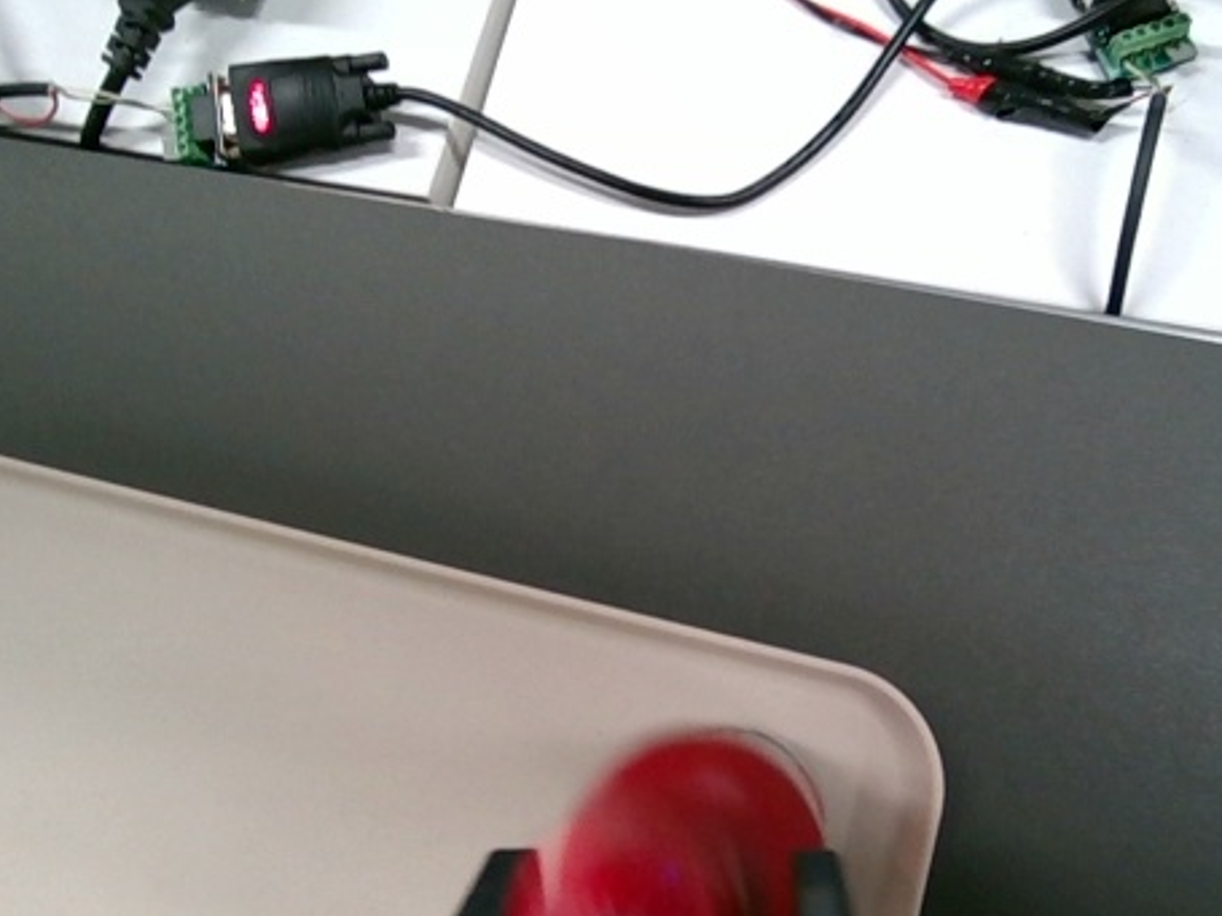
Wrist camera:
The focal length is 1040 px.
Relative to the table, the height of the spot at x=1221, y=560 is 0.0 centimetres.
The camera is 31.4 centimetres above the table.
